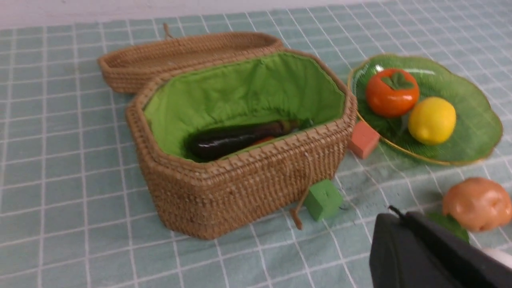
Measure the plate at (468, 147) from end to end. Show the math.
Real span ≈ 24.9 cm
Endpoints: (352, 70), (493, 148)
Span in the image = √((493 − 352)² + (148 − 70)²) = 161 px
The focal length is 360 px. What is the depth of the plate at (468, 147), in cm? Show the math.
Depth = focal length × real span ÷ span in the image = 360 × 24.9 ÷ 161 = 55.7 cm
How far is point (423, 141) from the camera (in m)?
0.555
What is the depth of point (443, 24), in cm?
82.7
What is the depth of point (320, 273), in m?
0.428
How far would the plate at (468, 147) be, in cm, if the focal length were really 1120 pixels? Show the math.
Depth = focal length × real span ÷ span in the image = 1120 × 24.9 ÷ 161 = 173.2 cm
